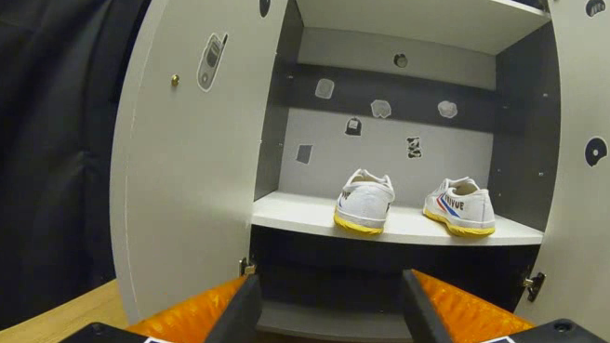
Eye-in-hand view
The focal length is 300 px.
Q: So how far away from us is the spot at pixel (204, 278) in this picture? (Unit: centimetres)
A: That's 27.9 centimetres.
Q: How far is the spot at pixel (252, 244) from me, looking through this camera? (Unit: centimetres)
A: Roughly 46.5 centimetres from the viewpoint.
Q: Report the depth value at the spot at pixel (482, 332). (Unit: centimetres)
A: The spot at pixel (482, 332) sits about 8.2 centimetres away.
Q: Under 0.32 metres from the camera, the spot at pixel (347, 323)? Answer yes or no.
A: no
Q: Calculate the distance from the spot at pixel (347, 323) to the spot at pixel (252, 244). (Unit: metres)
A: 0.240 metres
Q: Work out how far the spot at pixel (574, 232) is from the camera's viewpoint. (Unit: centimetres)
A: Close to 29.0 centimetres.
